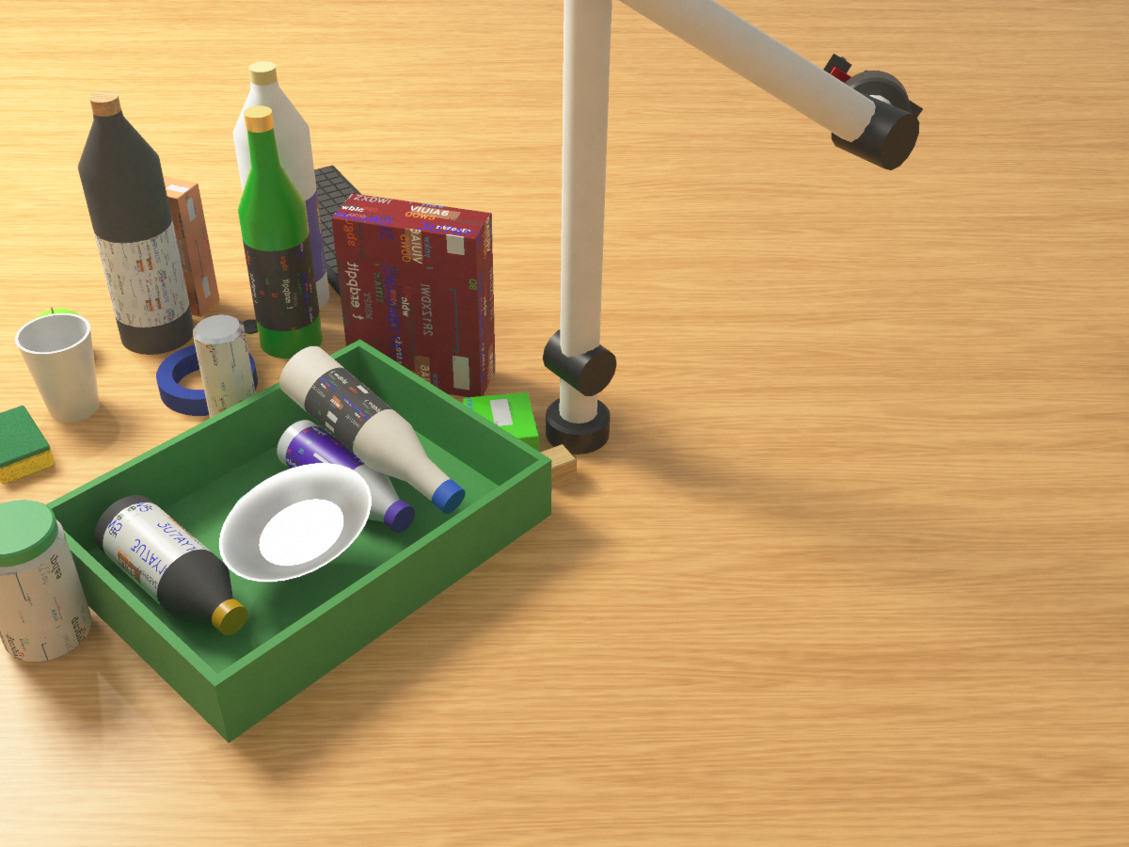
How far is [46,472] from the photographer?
1.337 metres

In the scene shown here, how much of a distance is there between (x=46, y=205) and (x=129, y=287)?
44.1 cm

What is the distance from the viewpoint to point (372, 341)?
143.5 centimetres

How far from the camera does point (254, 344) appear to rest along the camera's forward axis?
1.527 m

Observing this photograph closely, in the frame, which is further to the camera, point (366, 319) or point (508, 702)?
point (366, 319)

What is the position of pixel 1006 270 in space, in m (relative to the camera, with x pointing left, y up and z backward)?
(-0.599, 0.207, -1.690)

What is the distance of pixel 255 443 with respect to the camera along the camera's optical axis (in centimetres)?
134.7

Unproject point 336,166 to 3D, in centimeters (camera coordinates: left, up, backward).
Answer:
(34.7, 39.1, -189.5)

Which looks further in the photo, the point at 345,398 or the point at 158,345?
the point at 158,345

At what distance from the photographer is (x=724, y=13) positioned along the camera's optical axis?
108.6cm

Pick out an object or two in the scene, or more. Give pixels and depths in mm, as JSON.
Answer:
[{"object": "bottle", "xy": [169, 564], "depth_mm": 1141}, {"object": "box", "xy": [420, 287], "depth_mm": 1371}]

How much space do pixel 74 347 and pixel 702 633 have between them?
73.5cm

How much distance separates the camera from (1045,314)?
1.607m

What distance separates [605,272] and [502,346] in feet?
0.716

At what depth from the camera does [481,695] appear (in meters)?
1.113

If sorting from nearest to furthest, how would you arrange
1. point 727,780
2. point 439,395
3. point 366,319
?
point 727,780, point 439,395, point 366,319

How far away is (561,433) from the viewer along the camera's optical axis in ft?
4.454

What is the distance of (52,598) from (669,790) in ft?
1.840
